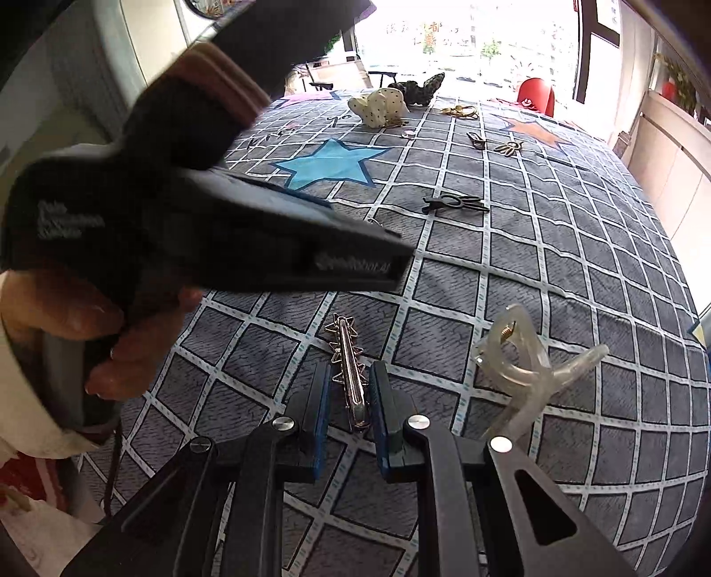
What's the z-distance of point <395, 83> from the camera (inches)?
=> about 12.6 inches
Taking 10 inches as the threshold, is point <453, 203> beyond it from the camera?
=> no
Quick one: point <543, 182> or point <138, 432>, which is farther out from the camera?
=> point <543, 182>
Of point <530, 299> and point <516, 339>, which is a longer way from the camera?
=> point <530, 299>
